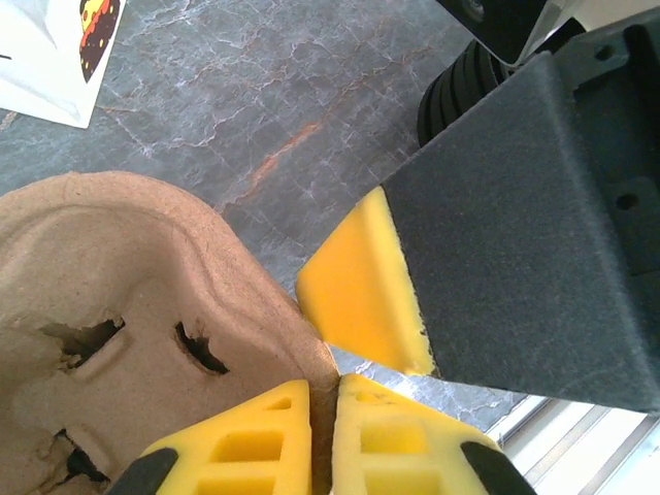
Operator: In a selfie-style mirrored version of this photo, is the brown pulp cup carrier at (x=145, y=324) on the left side?
Robot: no
Operator: Would tapping the brown pulp cup carrier at (x=145, y=324) from the left move it closer to the middle of the image?
Robot: yes
Operator: To keep a napkin apart from the bag at (x=56, y=41), which side of the photo, right or left, should it be placed on?
Robot: right
